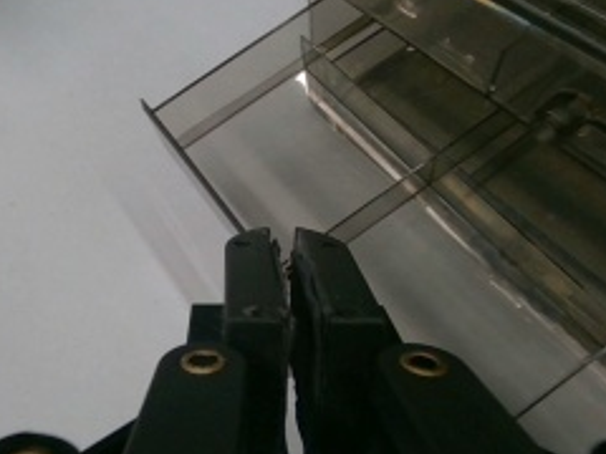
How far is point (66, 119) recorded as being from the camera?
0.889 ft

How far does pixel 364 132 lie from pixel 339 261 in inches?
6.00

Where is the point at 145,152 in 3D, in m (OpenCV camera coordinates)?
(-0.076, -0.036, 0.258)

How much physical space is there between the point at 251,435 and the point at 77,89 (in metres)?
0.256

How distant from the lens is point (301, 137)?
0.257m

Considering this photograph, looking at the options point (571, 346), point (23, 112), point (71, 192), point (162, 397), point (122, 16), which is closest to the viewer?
point (162, 397)

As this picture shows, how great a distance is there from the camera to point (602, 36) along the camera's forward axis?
0.443ft

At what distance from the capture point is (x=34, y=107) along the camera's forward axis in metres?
0.277

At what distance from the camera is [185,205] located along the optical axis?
0.793 ft

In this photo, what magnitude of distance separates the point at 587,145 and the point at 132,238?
0.171 m

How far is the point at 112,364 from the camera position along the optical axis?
207 millimetres

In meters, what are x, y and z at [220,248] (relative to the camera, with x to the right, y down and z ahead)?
(-0.035, 0.009, 0.230)

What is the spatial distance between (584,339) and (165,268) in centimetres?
15.7

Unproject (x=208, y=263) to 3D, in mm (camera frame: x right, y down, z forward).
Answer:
(-40, 15, 227)

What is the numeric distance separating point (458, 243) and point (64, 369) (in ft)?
0.537

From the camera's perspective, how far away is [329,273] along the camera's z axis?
0.299 ft

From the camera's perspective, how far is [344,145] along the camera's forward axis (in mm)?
253

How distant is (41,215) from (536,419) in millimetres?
216

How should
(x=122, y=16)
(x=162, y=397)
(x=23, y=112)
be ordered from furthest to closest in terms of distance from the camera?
(x=122, y=16)
(x=23, y=112)
(x=162, y=397)

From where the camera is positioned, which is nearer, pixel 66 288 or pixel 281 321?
pixel 281 321

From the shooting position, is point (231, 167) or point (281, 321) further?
point (231, 167)

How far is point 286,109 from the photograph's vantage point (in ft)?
0.871
